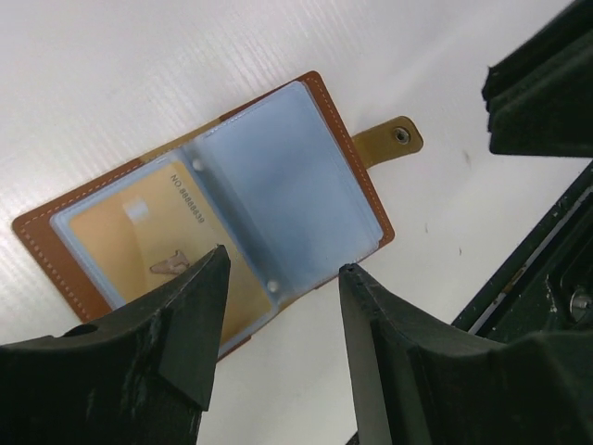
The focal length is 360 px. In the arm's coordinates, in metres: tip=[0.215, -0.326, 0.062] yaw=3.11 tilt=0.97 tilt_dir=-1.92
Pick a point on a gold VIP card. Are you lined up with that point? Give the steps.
Gold VIP card: pixel (139, 232)
Spot straight below the gripper: (256, 266)
Offset right in the picture ≈ -0.055 m
Offset up in the picture ≈ 0.016 m
Picture right, in the arm's axes = (cos(yaw), sin(yaw)) = (cos(3.11), sin(3.11)) = (-1.000, 0.032)
Picture up, in the arm's axes = (-sin(yaw), cos(yaw)) = (-0.032, -1.000)
Move = offset right × picture right + offset up × picture up = -0.055 × (-1.000, 0.032) + 0.016 × (-0.032, -1.000) = (0.054, -0.018) m
New position = tip + move = (0.215, -0.326) + (0.054, -0.018) = (0.269, -0.344) m
Length of the move = √(0.054² + (-0.018)²) = 0.057 m
Lined up (within 0.02 m)? 0.057 ≥ 0.02, so no
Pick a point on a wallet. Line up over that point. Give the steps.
Wallet: pixel (269, 181)
Spot straight below the gripper: (256, 266)
Offset right in the picture ≈ 0.006 m
Offset up in the picture ≈ 0.042 m
Picture right, in the arm's axes = (cos(yaw), sin(yaw)) = (cos(3.11), sin(3.11)) = (-1.000, 0.032)
Picture up, in the arm's axes = (-sin(yaw), cos(yaw)) = (-0.032, -1.000)
Move = offset right × picture right + offset up × picture up = 0.006 × (-1.000, 0.032) + 0.042 × (-0.032, -1.000) = (-0.007, -0.042) m
New position = tip + move = (0.215, -0.326) + (-0.007, -0.042) = (0.208, -0.368) m
Length of the move = √((-0.007)² + (-0.042)²) = 0.043 m
Lined up to begin with (within 0.02 m)? 0.043 ≥ 0.02, so no
